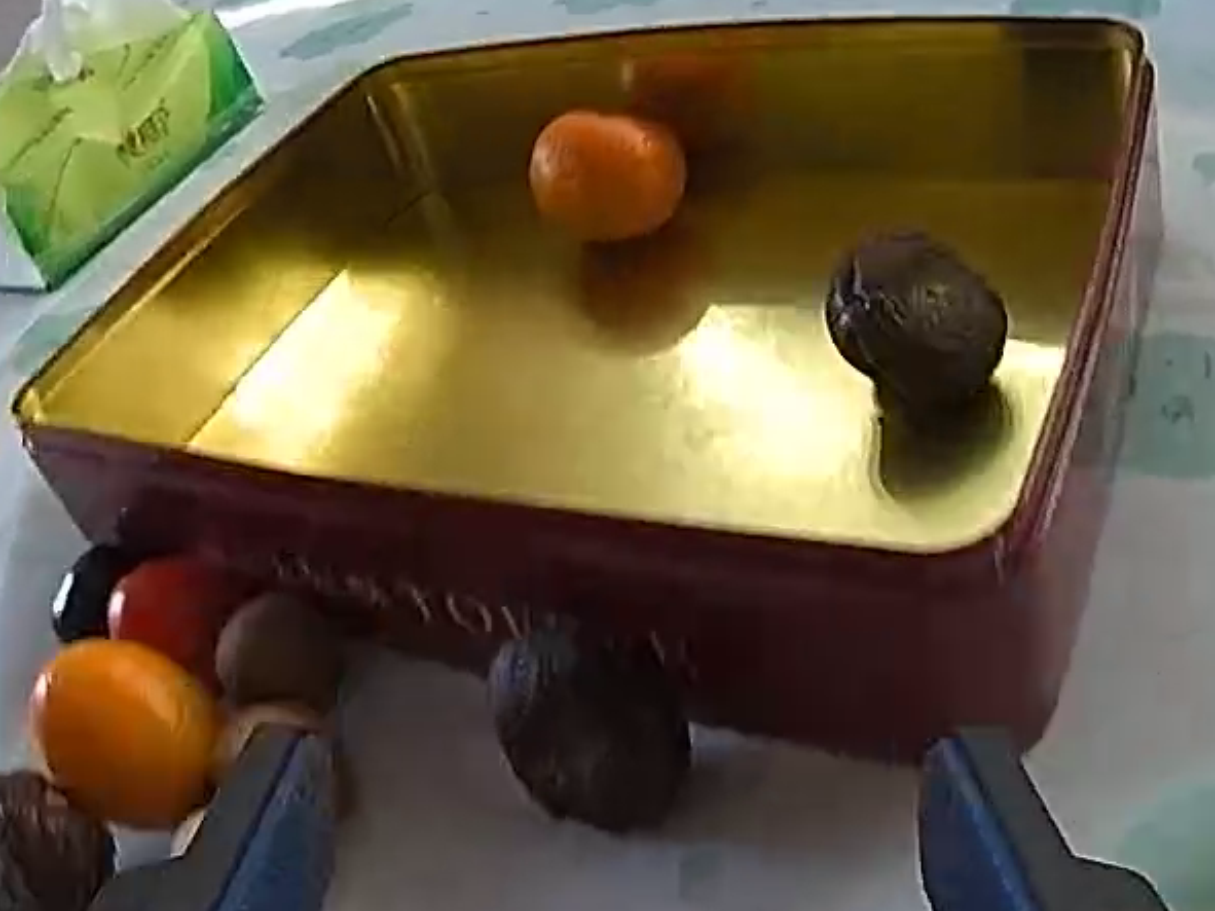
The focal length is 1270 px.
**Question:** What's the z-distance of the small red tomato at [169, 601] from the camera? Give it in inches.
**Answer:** 9.8

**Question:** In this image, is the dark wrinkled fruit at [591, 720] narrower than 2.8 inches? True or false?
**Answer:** True

